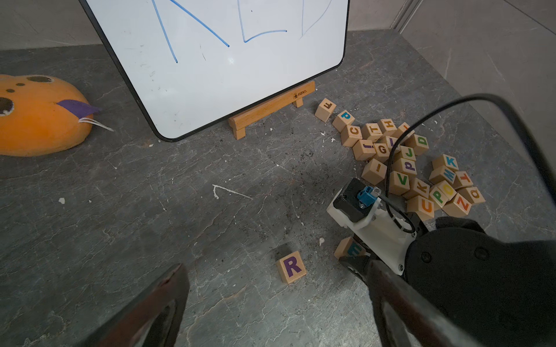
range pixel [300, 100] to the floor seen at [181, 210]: 12.2 inches
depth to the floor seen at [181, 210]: 11.6 inches
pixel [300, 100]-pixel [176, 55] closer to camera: Pixel [176, 55]
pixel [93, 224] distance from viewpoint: 10.5 inches
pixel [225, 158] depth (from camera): 13.7 inches
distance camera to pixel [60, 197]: 10.8 inches
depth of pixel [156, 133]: 10.6 inches
